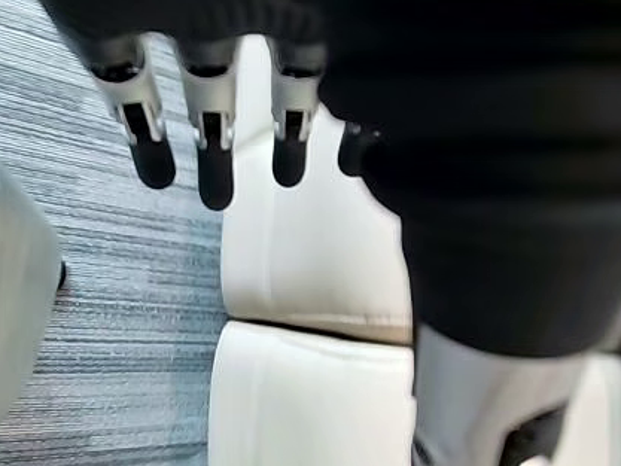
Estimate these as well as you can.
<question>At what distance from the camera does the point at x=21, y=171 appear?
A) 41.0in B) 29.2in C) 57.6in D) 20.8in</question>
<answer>D</answer>
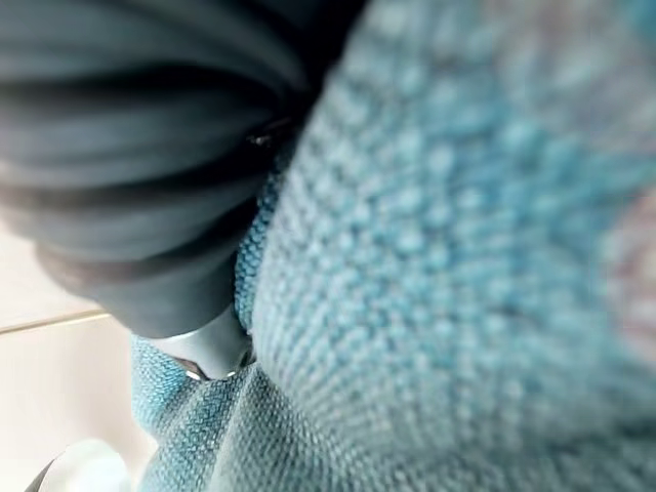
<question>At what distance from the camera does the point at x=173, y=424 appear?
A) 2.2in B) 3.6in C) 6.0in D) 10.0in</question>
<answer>B</answer>
